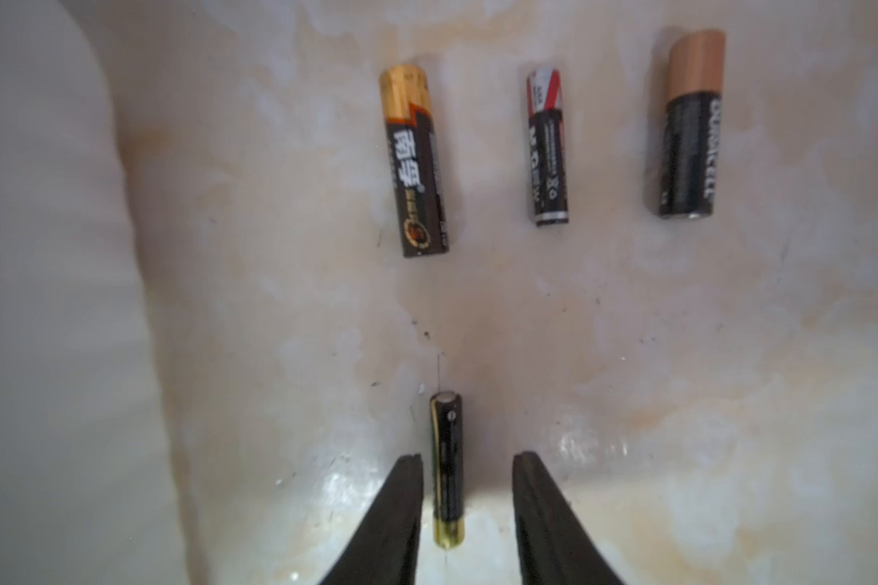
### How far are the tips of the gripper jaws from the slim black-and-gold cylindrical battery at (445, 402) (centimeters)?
My estimate: 2.1 cm.

